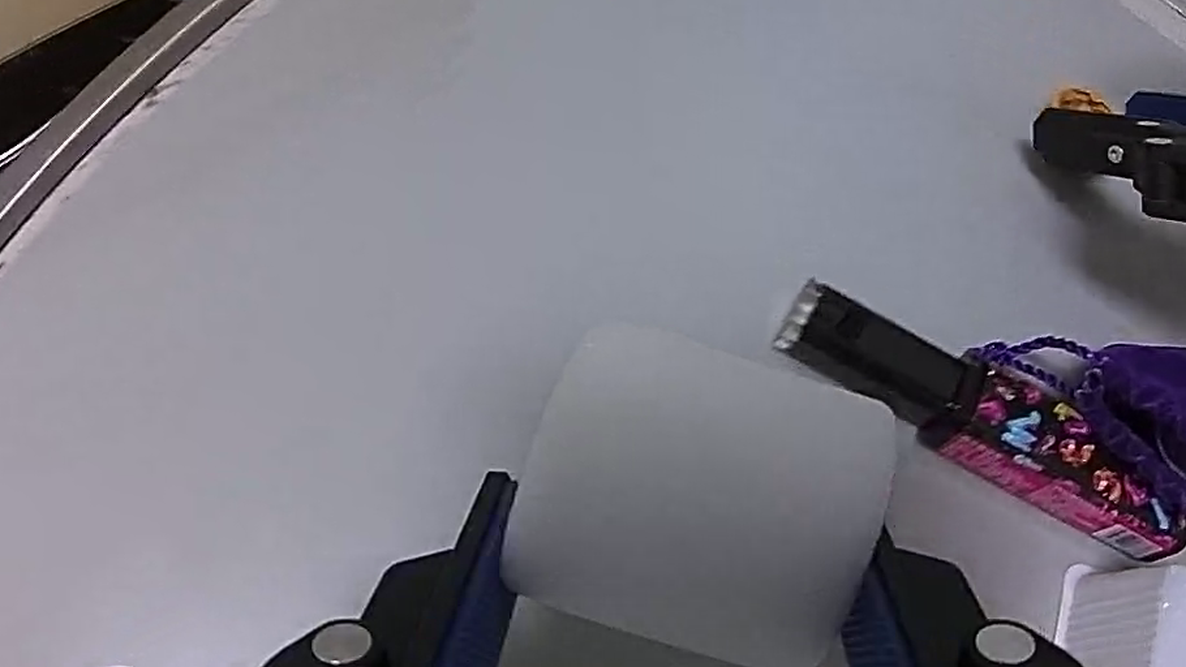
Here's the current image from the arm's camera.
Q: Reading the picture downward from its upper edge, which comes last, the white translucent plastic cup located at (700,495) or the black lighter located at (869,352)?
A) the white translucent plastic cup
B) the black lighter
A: A)
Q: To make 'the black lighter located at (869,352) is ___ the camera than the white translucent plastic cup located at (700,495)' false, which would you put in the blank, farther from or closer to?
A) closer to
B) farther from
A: A)
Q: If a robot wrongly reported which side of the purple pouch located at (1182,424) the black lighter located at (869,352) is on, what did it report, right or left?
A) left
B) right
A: B)
